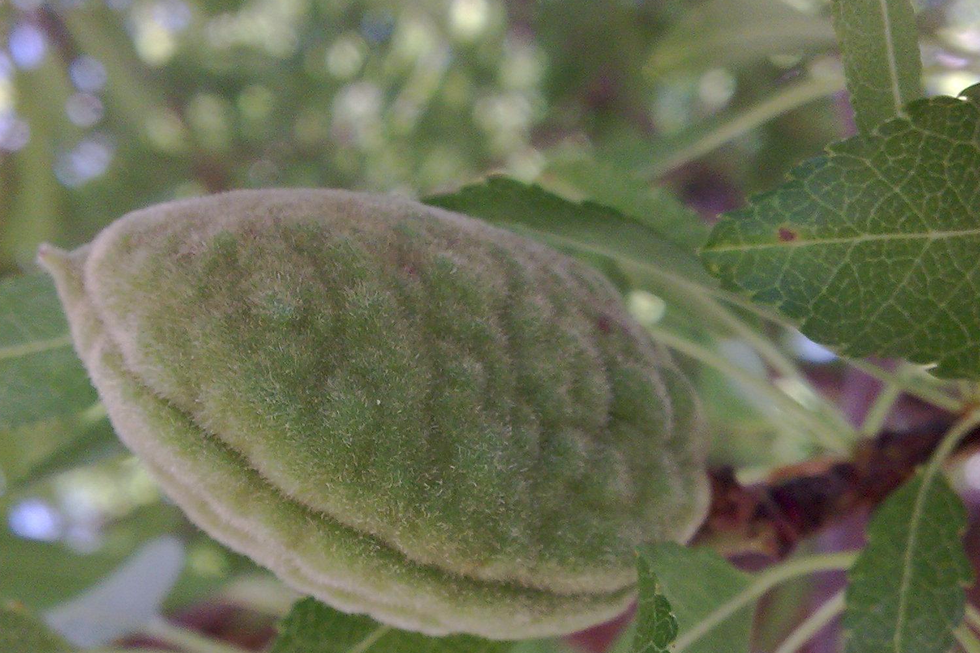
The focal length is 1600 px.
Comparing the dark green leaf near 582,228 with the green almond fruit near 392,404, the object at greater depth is the dark green leaf.
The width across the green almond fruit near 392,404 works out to two centimetres.
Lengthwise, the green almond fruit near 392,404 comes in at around four centimetres.
